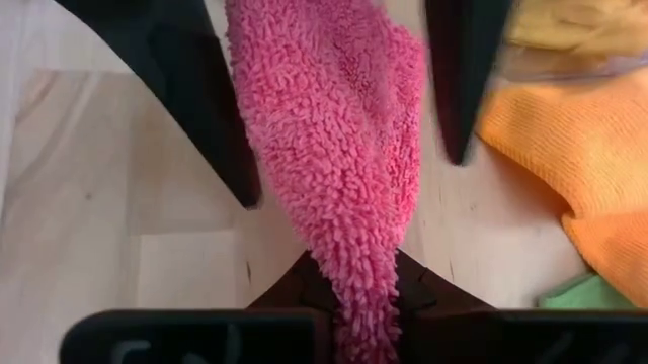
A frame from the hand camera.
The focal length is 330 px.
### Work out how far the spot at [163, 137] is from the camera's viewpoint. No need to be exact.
156 mm.

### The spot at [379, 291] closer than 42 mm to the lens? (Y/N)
N.

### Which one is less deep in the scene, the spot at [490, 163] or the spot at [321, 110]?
The spot at [321, 110].

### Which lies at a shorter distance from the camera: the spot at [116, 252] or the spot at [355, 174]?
The spot at [355, 174].

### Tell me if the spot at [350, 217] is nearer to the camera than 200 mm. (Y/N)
Y.

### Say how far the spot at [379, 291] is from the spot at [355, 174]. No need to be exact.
27 mm.

